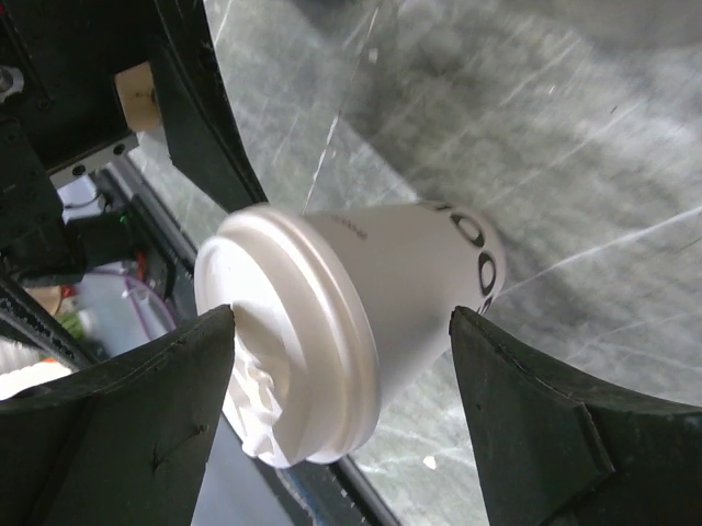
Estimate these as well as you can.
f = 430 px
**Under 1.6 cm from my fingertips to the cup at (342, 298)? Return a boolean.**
false

